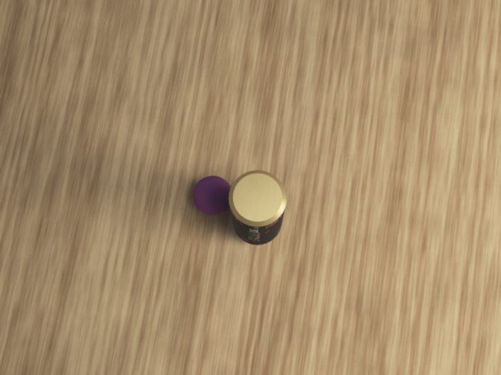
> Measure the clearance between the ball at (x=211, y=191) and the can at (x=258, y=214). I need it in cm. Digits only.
0.5
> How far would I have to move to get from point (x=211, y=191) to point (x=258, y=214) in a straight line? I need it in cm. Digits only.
11.1
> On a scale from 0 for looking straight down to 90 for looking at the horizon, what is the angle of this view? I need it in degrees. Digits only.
12
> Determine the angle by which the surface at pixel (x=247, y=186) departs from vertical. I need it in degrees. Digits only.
90
